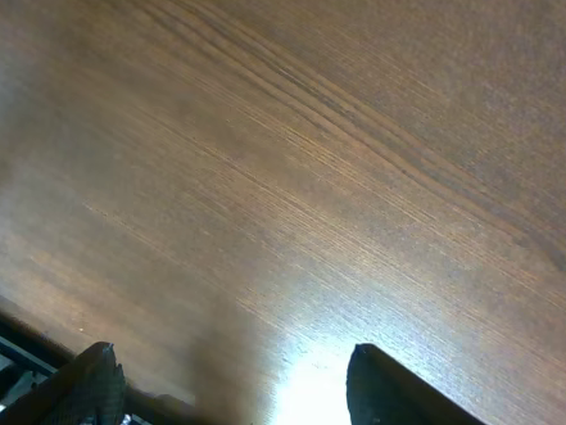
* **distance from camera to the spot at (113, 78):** 35.2 centimetres
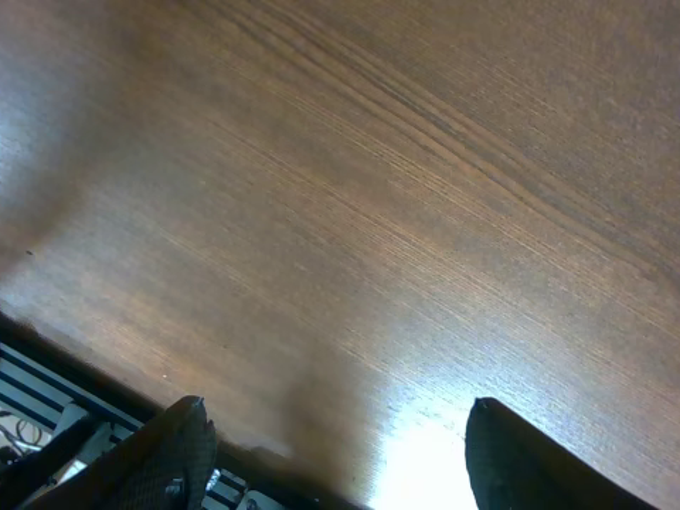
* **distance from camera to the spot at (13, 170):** 38.7 centimetres
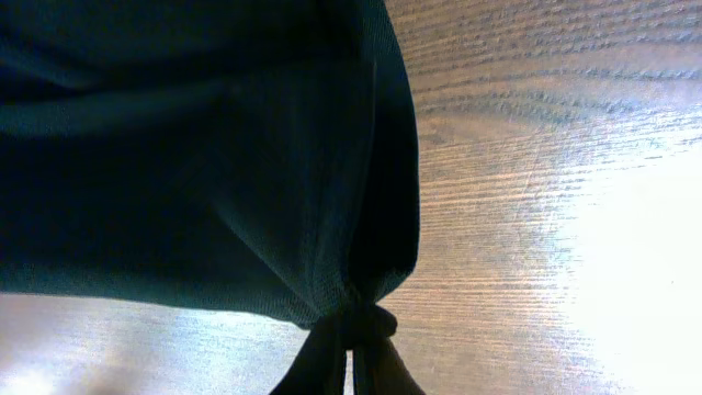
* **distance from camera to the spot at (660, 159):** 12.0 centimetres
